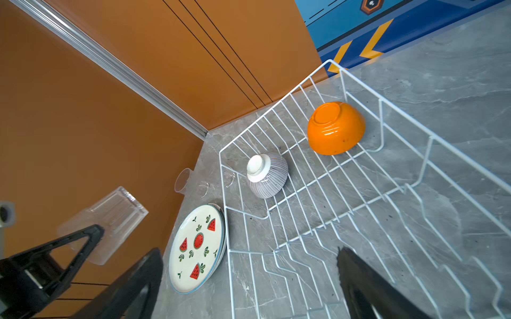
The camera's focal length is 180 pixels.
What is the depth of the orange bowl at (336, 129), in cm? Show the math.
Actual span ≈ 9.7 cm
Edge pixels: (333, 102), (339, 153)
Span in pixels = √((339 - 333)² + (153 - 102)²) = 51 px
Distance = focal length · actual span / span in pixels = 180 · 9.7 / 51 = 34.2 cm
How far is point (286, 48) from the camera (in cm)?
50.4
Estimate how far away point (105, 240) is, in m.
0.265
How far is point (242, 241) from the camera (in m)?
0.443
